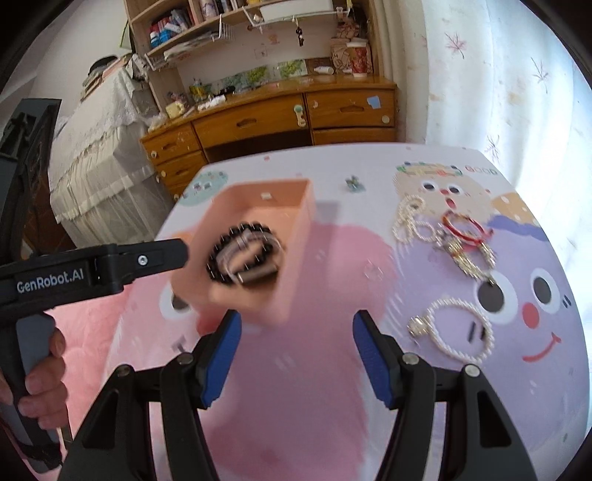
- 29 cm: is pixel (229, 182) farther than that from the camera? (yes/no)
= yes
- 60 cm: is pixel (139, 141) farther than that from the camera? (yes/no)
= yes
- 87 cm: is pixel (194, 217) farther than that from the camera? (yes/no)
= no
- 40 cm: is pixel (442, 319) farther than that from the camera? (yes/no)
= no
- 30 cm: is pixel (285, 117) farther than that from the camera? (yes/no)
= yes
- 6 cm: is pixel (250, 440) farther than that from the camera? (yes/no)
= yes
